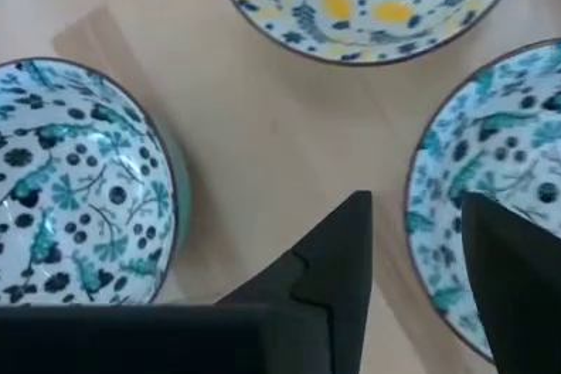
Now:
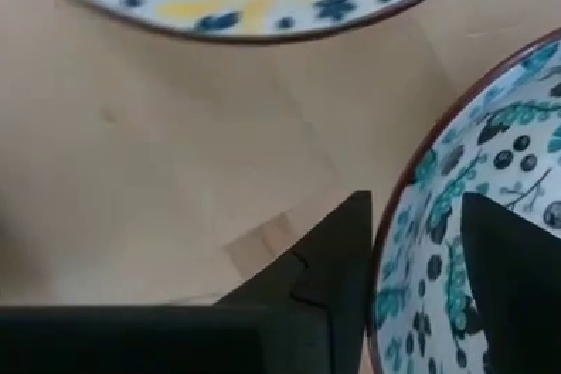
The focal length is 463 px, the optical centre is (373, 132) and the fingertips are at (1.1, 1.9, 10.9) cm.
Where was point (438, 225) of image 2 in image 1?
[458, 197]
